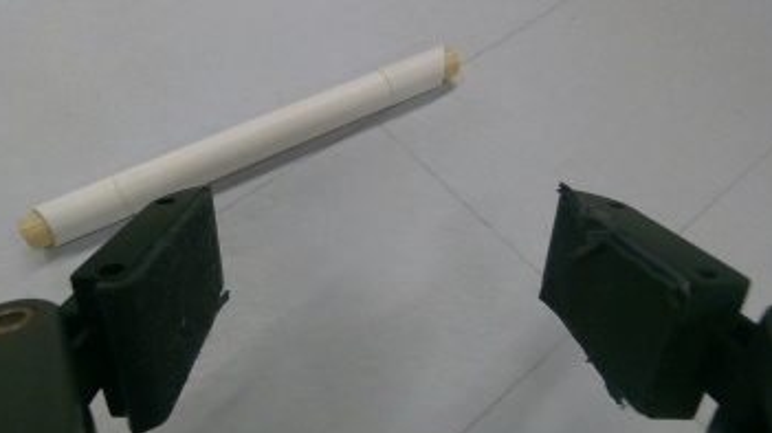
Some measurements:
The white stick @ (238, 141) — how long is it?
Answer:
147 mm
